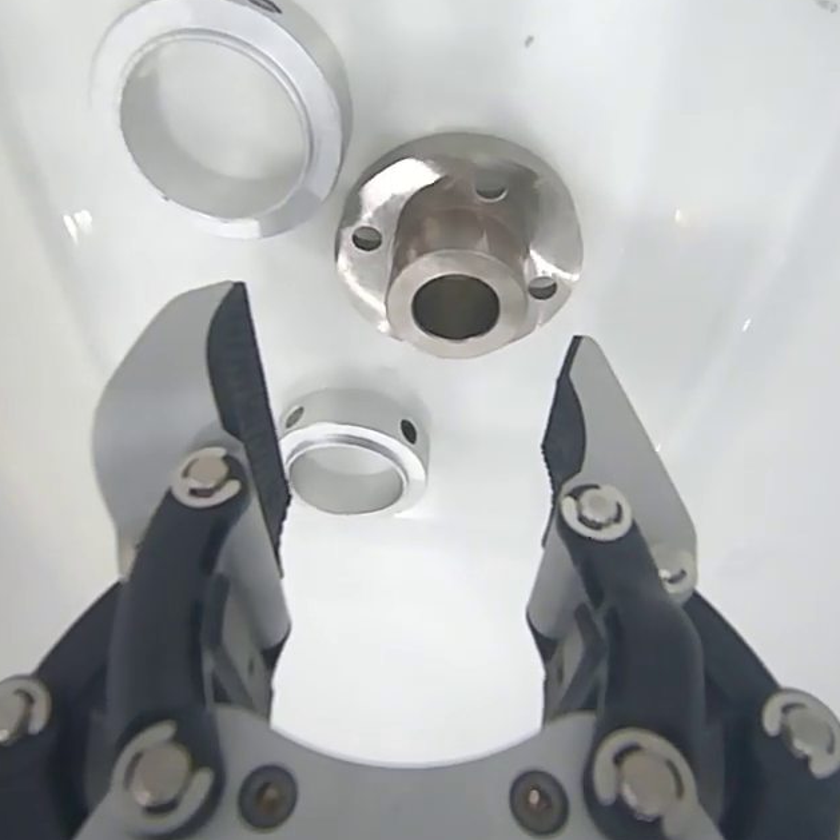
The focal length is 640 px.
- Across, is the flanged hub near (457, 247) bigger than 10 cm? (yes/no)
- No.
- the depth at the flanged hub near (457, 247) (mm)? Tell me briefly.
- From the lens, the flanged hub near (457, 247) is about 126 mm away.
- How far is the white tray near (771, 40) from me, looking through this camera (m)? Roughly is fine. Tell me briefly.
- The z-distance from the camera to the white tray near (771, 40) is 0.12 m.
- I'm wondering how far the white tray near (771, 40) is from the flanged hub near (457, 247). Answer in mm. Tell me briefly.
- The flanged hub near (457, 247) and the white tray near (771, 40) are 69 mm apart.
